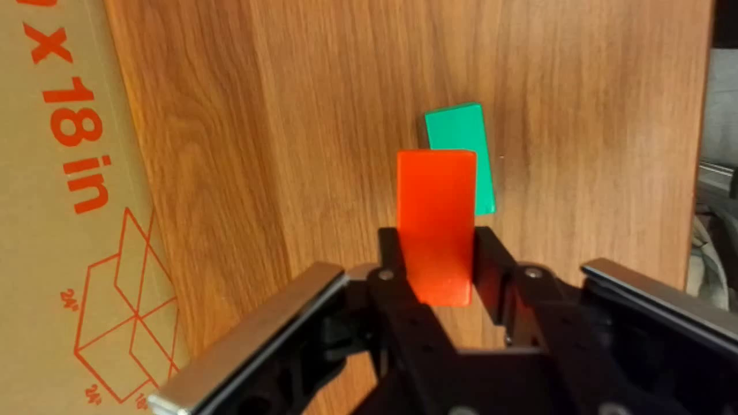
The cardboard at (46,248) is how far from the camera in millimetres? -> 272 mm
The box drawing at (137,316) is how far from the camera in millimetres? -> 318 mm
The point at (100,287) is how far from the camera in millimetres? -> 298 mm
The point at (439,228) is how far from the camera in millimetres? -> 157 mm
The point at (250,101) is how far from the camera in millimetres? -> 281 mm
